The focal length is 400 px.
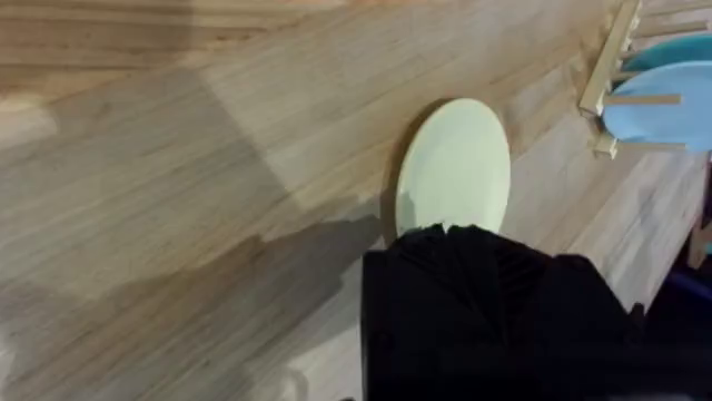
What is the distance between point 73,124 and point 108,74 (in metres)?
0.02

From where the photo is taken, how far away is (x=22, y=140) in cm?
11.8

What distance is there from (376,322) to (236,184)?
0.08 metres

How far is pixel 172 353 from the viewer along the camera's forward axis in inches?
6.19

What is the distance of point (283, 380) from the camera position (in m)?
0.20

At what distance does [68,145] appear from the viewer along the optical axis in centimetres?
12.5

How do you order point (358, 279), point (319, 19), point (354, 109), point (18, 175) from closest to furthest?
1. point (18, 175)
2. point (319, 19)
3. point (354, 109)
4. point (358, 279)

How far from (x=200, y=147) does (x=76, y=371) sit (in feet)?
0.28

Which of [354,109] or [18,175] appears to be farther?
[354,109]

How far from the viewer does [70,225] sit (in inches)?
5.06

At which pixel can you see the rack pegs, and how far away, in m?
(611, 67), 0.364 m

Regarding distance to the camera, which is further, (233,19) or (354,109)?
(354,109)

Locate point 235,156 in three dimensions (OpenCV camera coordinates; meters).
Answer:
(-0.047, -0.019, 0.161)

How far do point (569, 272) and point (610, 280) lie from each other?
0.44 meters

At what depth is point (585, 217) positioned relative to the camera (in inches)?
16.54

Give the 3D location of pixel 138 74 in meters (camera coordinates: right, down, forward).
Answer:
(-0.071, -0.043, 0.134)

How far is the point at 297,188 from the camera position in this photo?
18.2 cm

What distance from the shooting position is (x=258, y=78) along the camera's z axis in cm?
16.2
